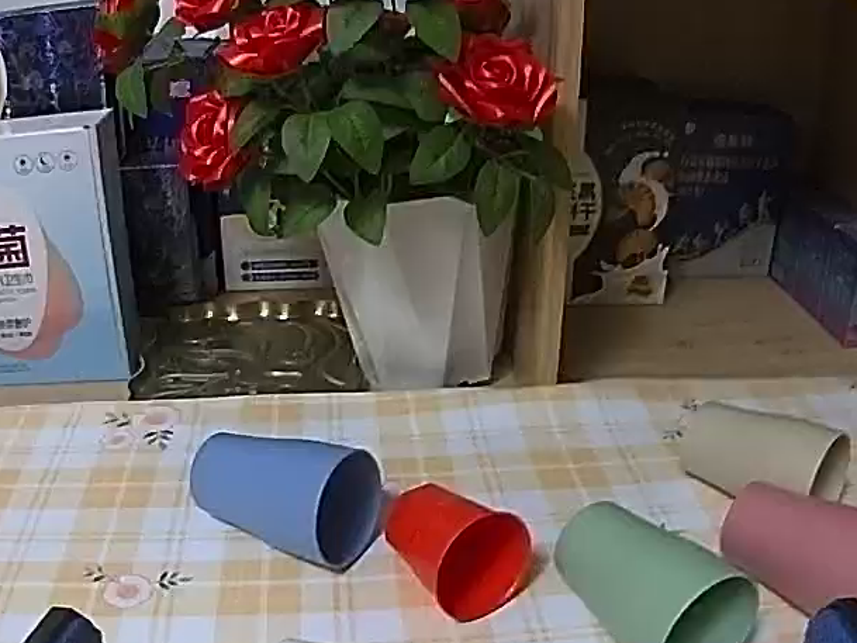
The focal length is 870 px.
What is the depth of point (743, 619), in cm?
43.1
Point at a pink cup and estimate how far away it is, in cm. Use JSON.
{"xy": [818, 553], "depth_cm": 44.2}
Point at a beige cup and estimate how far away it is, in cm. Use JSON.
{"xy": [732, 445], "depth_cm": 54.7}
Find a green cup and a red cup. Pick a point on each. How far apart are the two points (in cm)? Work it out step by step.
Green cup: at (662, 591), depth ≈ 40.4 cm
Red cup: at (458, 528), depth ≈ 45.0 cm
Gap across the image ≈ 10.2 cm
Depth gap = 45.0 − 40.4 = 4.6 cm
Straight-line distance = √(gap across the image² + depth gap²) = √(10.2² + 4.6²) = 11.2 cm
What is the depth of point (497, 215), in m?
0.571
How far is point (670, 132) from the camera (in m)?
0.823
